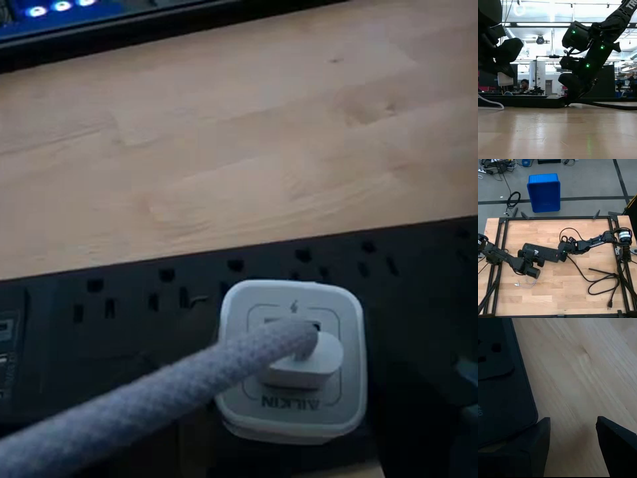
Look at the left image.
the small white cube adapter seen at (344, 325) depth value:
8.8 cm.
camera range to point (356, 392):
8.3 cm.
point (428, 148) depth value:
28.4 cm.
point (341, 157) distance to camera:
27.8 cm.
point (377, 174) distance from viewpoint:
26.8 cm.
